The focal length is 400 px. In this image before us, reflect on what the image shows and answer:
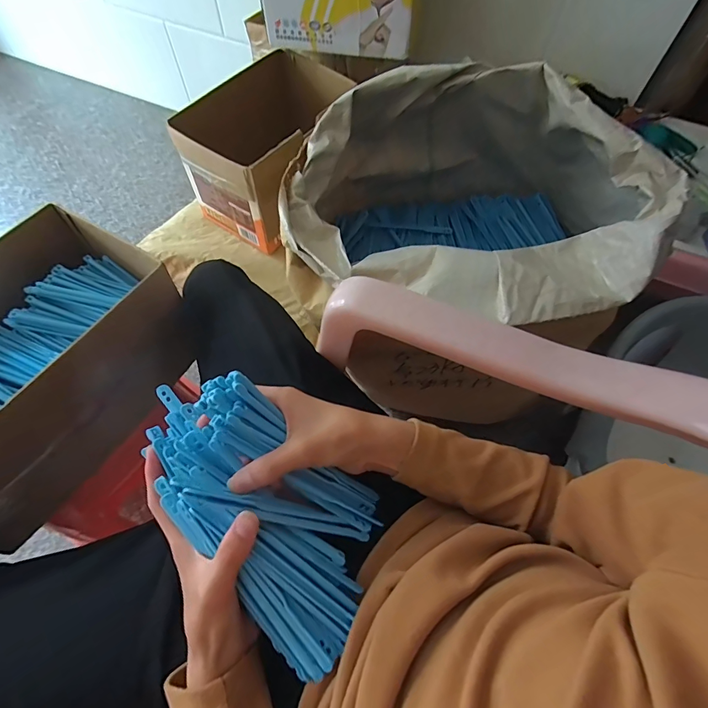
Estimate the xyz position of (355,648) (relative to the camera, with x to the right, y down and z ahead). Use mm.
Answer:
(1, 181, 247)

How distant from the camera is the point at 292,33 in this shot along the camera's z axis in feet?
2.68

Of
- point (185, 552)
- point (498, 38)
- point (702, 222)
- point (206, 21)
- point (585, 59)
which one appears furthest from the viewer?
point (206, 21)

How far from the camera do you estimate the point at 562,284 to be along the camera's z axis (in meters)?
0.40

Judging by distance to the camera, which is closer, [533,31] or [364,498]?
[364,498]

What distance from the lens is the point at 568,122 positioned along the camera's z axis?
0.45m

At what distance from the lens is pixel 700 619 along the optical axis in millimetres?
147

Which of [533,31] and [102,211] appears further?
[102,211]

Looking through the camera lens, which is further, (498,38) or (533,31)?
(498,38)

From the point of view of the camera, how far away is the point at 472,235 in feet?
2.10

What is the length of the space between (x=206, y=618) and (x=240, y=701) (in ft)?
0.19

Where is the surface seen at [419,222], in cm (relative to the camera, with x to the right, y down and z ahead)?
(10.9, -21.9, 66.0)

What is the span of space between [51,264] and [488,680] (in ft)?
2.06

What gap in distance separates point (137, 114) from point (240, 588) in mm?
1762

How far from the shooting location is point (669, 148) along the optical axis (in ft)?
2.52

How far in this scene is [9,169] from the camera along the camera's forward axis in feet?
4.22

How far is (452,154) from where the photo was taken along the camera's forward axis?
0.59 m

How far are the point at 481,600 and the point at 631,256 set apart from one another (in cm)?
35.4

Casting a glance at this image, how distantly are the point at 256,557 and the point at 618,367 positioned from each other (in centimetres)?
31.4

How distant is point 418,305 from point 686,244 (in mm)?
579

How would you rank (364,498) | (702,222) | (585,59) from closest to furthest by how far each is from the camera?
1. (364,498)
2. (702,222)
3. (585,59)

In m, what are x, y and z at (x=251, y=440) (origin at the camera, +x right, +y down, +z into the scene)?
(-0.071, 0.060, 0.279)

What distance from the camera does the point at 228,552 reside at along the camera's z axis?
0.24 m
